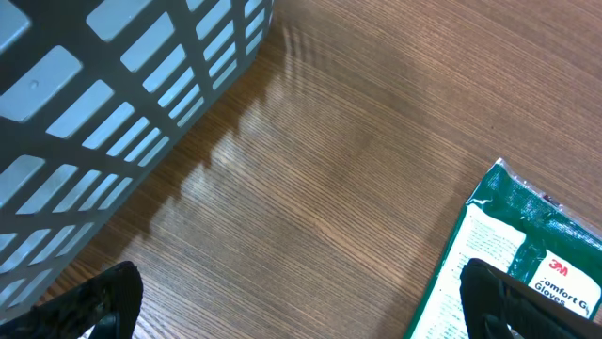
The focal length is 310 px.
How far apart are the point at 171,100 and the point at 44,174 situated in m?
0.07

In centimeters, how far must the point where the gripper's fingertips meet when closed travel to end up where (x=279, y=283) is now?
16.2

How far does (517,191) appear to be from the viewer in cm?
26.6

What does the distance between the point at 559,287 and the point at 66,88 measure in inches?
13.67

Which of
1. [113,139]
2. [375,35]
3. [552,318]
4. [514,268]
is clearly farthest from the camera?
[375,35]

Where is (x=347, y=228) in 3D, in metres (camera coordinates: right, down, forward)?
(0.038, 0.049, 0.258)

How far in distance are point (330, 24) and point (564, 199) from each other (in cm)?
27.3

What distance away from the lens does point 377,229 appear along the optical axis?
0.26 m

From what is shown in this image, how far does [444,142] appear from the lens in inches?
11.02

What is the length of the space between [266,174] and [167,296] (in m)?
0.12

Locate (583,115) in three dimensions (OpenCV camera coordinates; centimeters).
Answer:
(27.6, -5.4, 29.7)

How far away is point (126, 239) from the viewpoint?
24.3 cm

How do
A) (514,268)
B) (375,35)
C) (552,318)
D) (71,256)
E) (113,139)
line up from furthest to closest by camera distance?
(375,35)
(514,268)
(71,256)
(113,139)
(552,318)

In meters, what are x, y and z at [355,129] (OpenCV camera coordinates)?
(0.047, -0.037, 0.275)

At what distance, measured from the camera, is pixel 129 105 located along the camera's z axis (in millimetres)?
141

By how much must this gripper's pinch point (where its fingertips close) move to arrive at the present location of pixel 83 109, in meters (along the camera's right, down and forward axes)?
(-0.083, -0.057, 0.021)

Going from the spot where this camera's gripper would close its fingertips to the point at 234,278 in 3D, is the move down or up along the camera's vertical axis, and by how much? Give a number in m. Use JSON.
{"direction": "down", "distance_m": 0.053}

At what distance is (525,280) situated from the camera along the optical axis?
24.8cm

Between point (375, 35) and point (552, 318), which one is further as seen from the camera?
point (375, 35)

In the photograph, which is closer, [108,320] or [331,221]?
[108,320]

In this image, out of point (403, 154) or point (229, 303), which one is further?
point (403, 154)

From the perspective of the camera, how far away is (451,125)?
284mm

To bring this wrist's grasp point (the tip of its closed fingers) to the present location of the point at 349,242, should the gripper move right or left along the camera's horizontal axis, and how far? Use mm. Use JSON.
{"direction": "right", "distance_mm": 40}

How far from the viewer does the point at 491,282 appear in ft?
0.25

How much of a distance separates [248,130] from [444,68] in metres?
0.20

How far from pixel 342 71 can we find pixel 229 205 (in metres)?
0.16

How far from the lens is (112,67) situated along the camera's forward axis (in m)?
0.11
